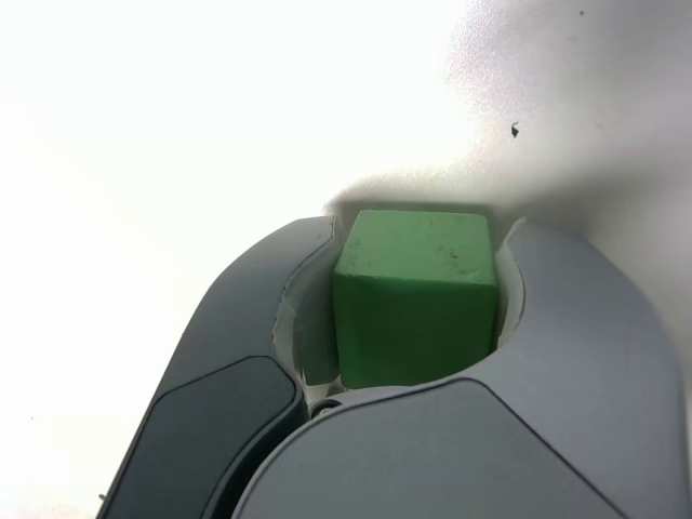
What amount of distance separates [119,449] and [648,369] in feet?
1.024

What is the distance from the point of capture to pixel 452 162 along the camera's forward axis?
13.6 cm

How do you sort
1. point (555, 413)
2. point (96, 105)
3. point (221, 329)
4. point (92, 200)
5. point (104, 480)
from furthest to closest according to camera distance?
point (104, 480)
point (92, 200)
point (96, 105)
point (221, 329)
point (555, 413)

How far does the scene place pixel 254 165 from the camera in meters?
0.153

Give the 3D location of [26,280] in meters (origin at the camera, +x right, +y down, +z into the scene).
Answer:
(-0.163, 0.011, 0.215)

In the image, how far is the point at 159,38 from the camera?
0.138 metres

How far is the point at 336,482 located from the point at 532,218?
4.56 inches

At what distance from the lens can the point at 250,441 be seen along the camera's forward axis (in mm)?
62

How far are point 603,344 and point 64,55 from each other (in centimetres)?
18.4

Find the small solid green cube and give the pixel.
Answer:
(416, 297)

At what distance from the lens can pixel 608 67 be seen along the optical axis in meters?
0.114

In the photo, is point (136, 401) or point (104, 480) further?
point (104, 480)

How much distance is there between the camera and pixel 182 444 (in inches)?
2.45

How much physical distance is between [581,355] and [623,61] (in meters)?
0.092

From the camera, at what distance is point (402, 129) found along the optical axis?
13.5cm

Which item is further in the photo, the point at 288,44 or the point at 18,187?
the point at 18,187

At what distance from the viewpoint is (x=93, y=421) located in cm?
27.0

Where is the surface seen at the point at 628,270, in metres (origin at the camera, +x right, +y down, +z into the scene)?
(0.096, 0.004, 0.141)
